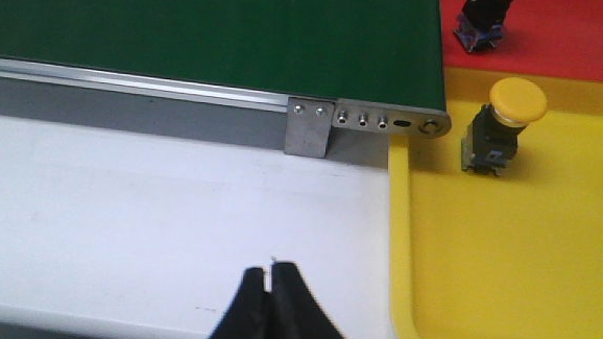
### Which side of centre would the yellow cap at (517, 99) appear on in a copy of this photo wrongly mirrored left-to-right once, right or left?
left

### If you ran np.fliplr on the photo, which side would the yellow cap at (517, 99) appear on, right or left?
left

